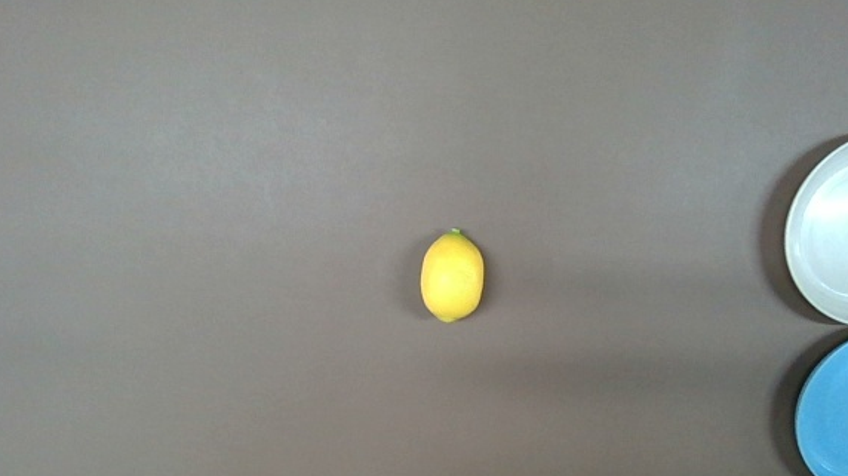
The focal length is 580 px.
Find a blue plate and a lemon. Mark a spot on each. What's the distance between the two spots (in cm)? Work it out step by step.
Blue plate: pixel (844, 408), depth ≈ 62.8 cm
Lemon: pixel (452, 267), depth ≈ 55.6 cm
Difference across the image ≈ 46.0 cm
Depth difference = 62.8 − 55.6 = 7.2 cm
Distance = √(difference across the image² + depth difference²) = √(46.0² + 7.2²) = 46.6 cm
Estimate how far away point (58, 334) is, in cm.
63.3
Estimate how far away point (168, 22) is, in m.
0.57
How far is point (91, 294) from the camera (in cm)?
62.4
